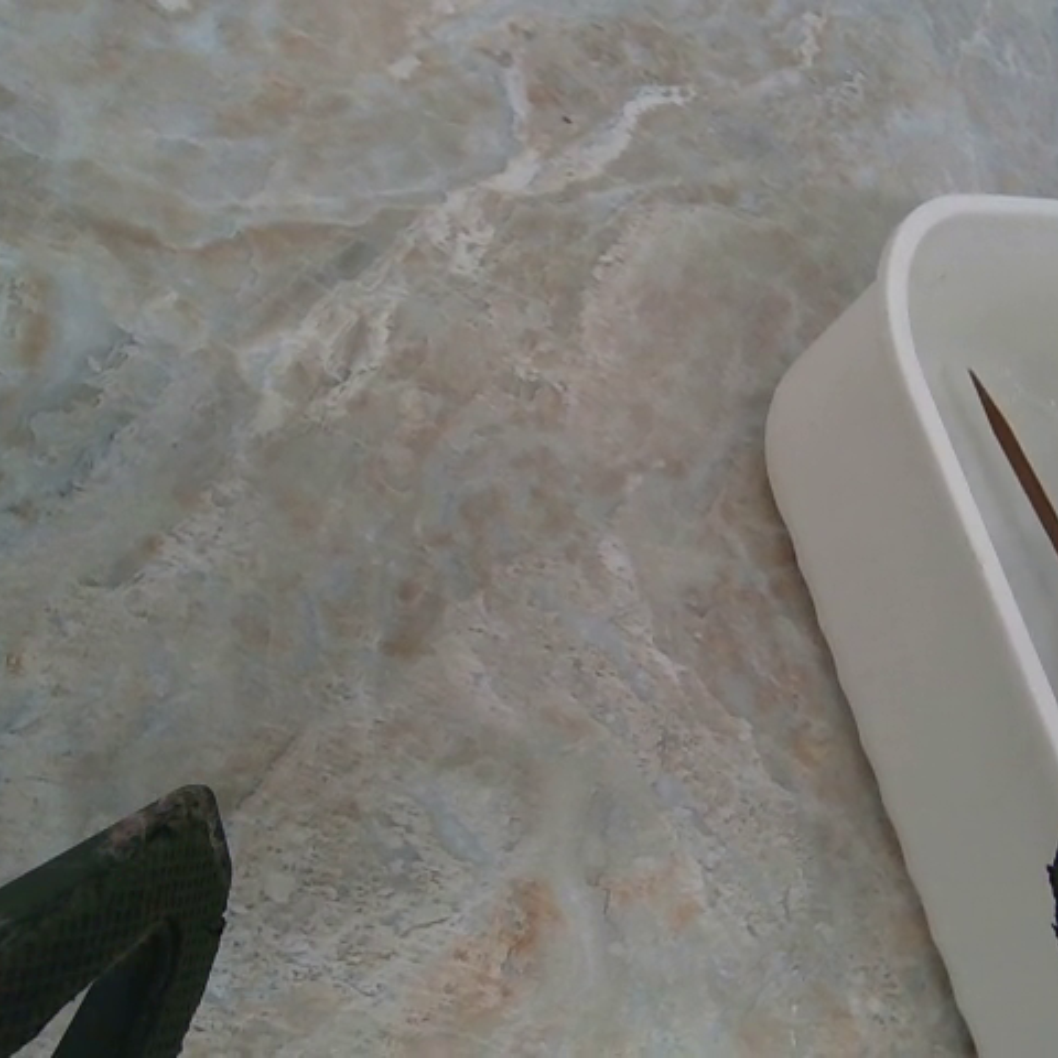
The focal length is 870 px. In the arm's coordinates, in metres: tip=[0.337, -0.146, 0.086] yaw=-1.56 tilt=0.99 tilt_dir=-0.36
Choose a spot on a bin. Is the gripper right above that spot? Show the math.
Bin: pixel (920, 620)
Spot straight below the gripper: (433, 863)
Error right in the picture ≈ 0.086 m
Error up in the picture ≈ 0.047 m
Picture right, in the arm's axes = (cos(yaw), sin(yaw)) = (cos(-1.56), sin(-1.56)) = (0.011, -1.000)
Picture up, in the arm's axes = (-sin(yaw), cos(yaw)) = (1.000, 0.011)
Move = error right × picture right + error up × picture up = 0.086 × (0.011, -1.000) + 0.047 × (1.000, 0.011) = (0.048, -0.085) m
New position = tip + move = (0.337, -0.146) + (0.048, -0.085) = (0.385, -0.231) m
Distance to move = √(0.048² + (-0.085)²) = 0.098 m
Lined up (within 0.02 m)? 0.098 ≥ 0.02, so no
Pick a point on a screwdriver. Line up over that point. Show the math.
Screwdriver: pixel (1052, 532)
Spot straight below the gripper: (433, 863)
Error right in the picture ≈ 0.179 m
Error up in the picture ≈ 0.096 m
Picture right, in the arm's axes = (cos(yaw), sin(yaw)) = (cos(-1.56), sin(-1.56)) = (0.011, -1.000)
Picture up, in the arm's axes = (-sin(yaw), cos(yaw)) = (1.000, 0.011)
Move = error right × picture right + error up × picture up = 0.179 × (0.011, -1.000) + 0.096 × (1.000, 0.011) = (0.098, -0.178) m
New position = tip + move = (0.337, -0.146) + (0.098, -0.178) = (0.435, -0.324) m
Distance to move = √(0.098² + (-0.178)²) = 0.203 m
Lined up to begin with (within 0.02 m)? 0.203 ≥ 0.02, so no
